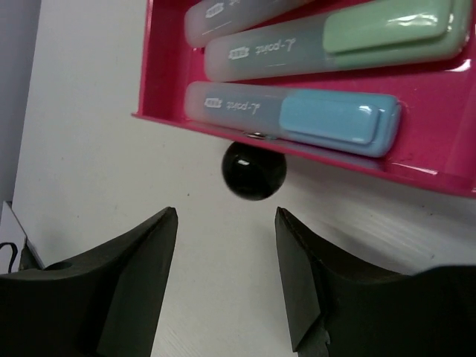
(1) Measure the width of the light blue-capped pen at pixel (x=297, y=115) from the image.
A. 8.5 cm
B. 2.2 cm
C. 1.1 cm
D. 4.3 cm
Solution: B
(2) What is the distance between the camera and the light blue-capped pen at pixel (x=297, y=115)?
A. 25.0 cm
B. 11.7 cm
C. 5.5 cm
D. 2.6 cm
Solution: B
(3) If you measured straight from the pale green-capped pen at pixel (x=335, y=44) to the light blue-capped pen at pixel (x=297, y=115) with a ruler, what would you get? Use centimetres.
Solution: 2.9 cm
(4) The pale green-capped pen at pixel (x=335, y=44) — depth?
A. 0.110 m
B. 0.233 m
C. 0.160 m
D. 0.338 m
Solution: A
